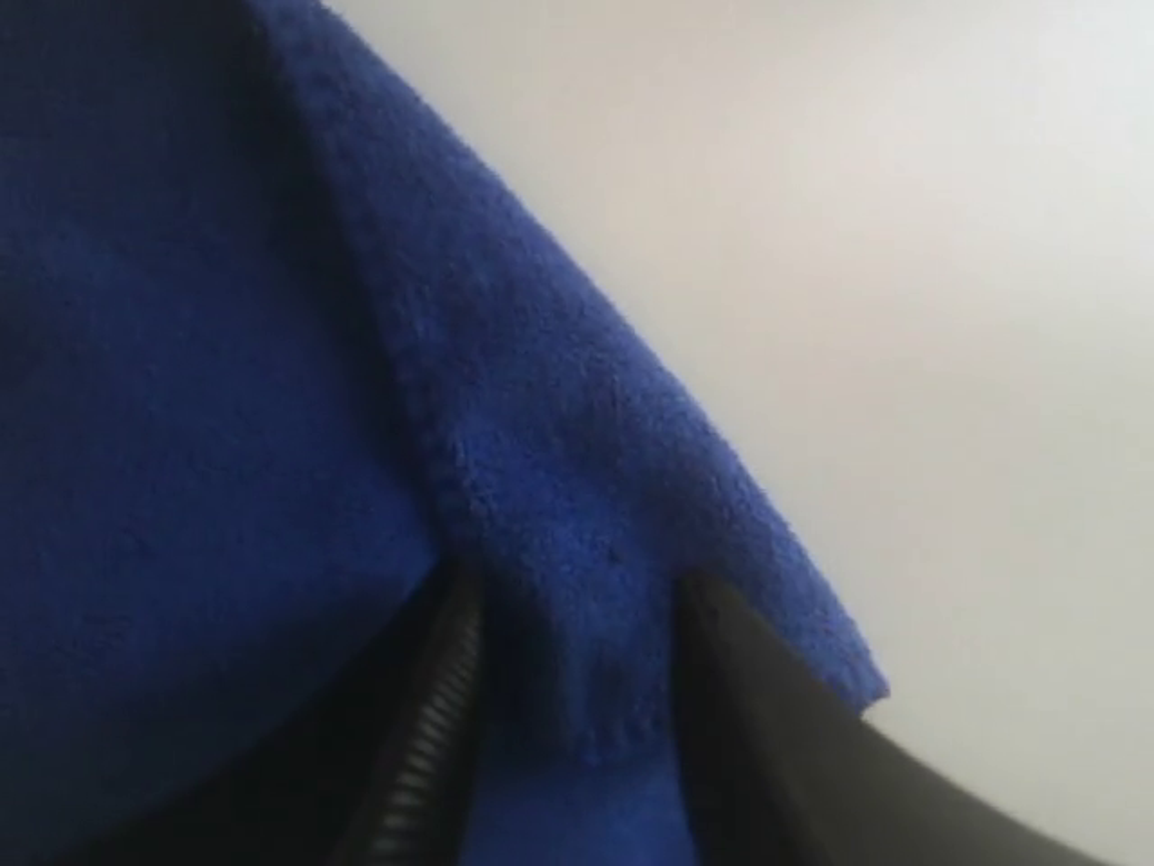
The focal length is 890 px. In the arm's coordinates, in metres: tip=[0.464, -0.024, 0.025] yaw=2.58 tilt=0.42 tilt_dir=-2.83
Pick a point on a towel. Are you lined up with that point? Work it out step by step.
Towel: pixel (307, 368)
Where the gripper would land: (526, 586)
Gap right in the image ≈ -0.035 m
Gap up in the image ≈ 0.035 m
Image right, in the arm's axes = (cos(yaw), sin(yaw)) = (cos(2.58), sin(2.58)) = (-0.846, 0.533)
Image up, in the arm's axes = (-sin(yaw), cos(yaw)) = (-0.533, -0.846)
Move = gap right * image right + gap up * image up = -0.035 * (-0.846, 0.533) + 0.035 * (-0.533, -0.846) = (0.011, -0.048) m
New position = tip + move = (0.464, -0.024) + (0.011, -0.048) = (0.475, -0.072) m
Distance to move = sqrt(0.011^2 + (-0.048)^2) = 0.049 m
Lined up (within 0.02 m)? 0.049 >= 0.02, so no
